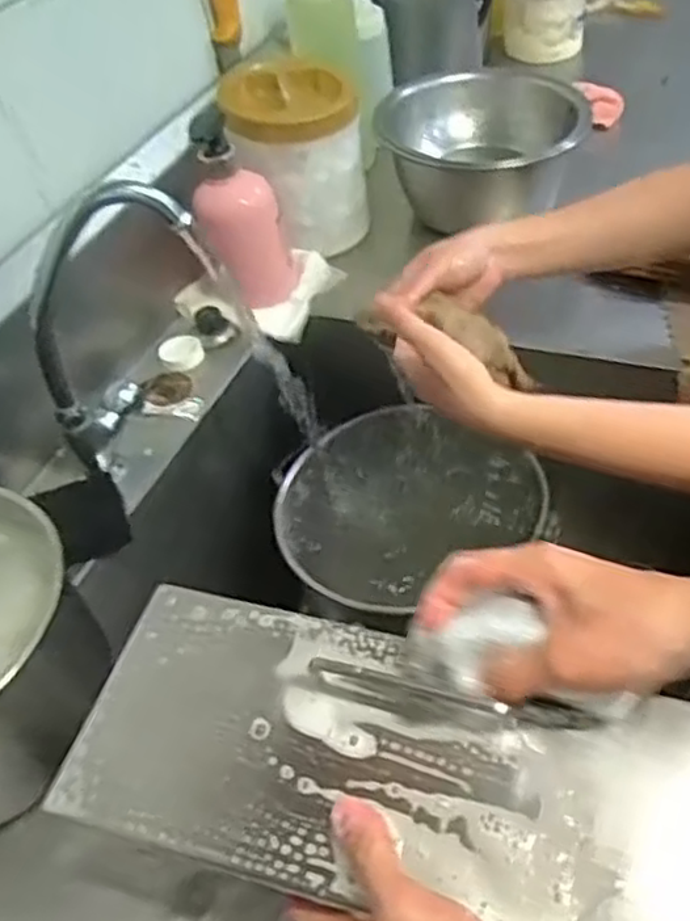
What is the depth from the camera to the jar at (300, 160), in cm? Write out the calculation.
Edge pixels: (275, 56), (331, 257)
Real size across the line of sight ≈ 22.5 cm
Size in the image = √((331 - 275)² + (257 - 56)²) = 209 px
Focal length ≈ 820 px
Distance = focal length · real size / size in the image = 820 · 22.5 / 209 = 88.3 cm
